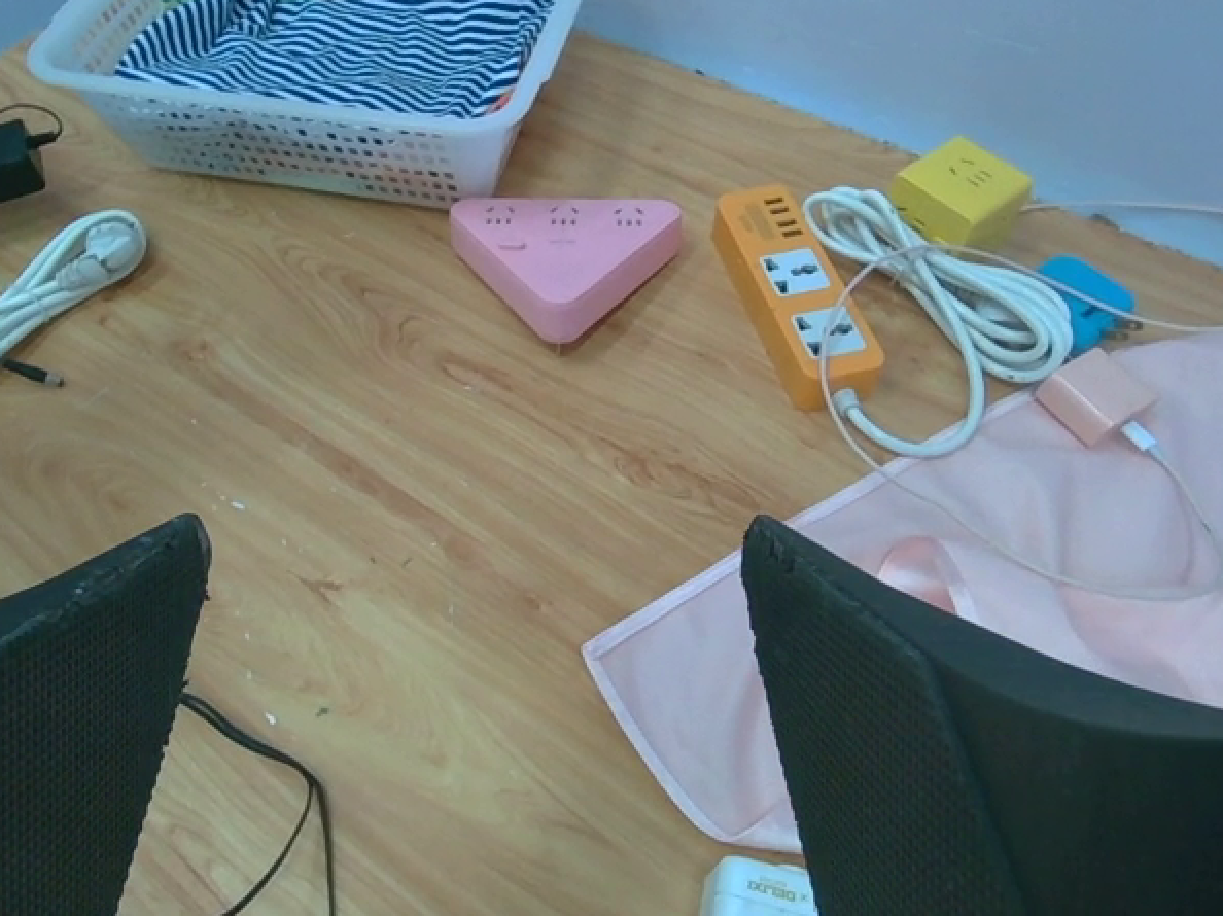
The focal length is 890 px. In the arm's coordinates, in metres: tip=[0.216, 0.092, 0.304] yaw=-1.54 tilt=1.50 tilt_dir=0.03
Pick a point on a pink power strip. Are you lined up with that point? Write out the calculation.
Pink power strip: pixel (563, 252)
Spot straight below the gripper: (512, 860)
Offset right in the image: about 0.031 m
Offset up in the image: about 0.331 m
Image right, in the arm's axes = (cos(yaw), sin(yaw)) = (cos(-1.54), sin(-1.54)) = (0.031, -1.000)
Image up, in the arm's axes = (-sin(yaw), cos(yaw)) = (1.000, 0.031)
Move = offset right * image right + offset up * image up = 0.031 * (0.031, -1.000) + 0.331 * (1.000, 0.031) = (0.332, -0.021) m
Goal = tip + move = (0.216, 0.092) + (0.332, -0.021) = (0.548, 0.071) m
Distance to move = sqrt(0.332^2 + (-0.021)^2) = 0.333 m
Lined up (within 0.02 m)? 0.333 >= 0.02, so no
